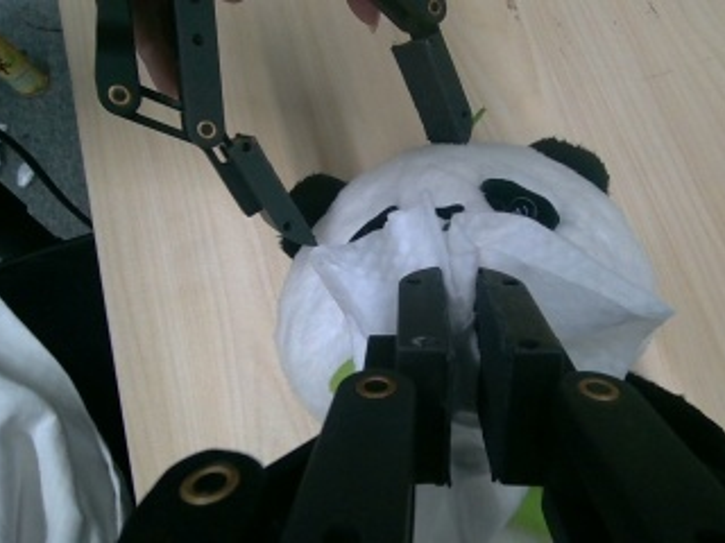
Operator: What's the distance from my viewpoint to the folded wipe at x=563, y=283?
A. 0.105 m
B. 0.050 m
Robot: A. 0.105 m
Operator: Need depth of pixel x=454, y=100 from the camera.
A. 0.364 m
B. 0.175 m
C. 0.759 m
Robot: B. 0.175 m
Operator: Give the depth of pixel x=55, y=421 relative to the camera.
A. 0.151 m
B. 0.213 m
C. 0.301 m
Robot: C. 0.301 m
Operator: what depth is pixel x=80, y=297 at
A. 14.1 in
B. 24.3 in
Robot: A. 14.1 in
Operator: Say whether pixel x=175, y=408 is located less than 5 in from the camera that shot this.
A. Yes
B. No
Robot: B. No
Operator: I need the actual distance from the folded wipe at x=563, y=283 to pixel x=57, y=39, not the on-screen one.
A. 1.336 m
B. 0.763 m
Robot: A. 1.336 m
